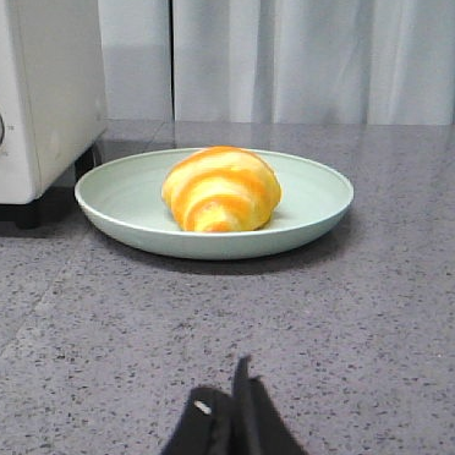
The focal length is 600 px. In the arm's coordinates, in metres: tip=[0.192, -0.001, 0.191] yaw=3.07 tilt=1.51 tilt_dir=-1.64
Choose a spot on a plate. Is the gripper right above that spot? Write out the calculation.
Plate: at (119, 195)
Spot straight below the gripper: below the image
Error right in the image ≈ -0.081 m
Error up in the image ≈ 0.345 m
Image right, in the arm's axes = (cos(yaw), sin(yaw)) = (cos(3.07), sin(3.07)) = (-0.997, 0.072)
Image up, in the arm's axes = (-sin(yaw), cos(yaw)) = (-0.072, -0.997)
Move = error right × image right + error up × image up = -0.081 × (-0.997, 0.072) + 0.345 × (-0.072, -0.997) = (0.056, -0.350) m
Target = tip + move = (0.192, -0.001) + (0.056, -0.350) = (0.248, -0.351) m
Length of the move = √(0.056² + (-0.350)²) = 0.354 m
Lined up (within 0.02 m)? 0.354 ≥ 0.02, so no
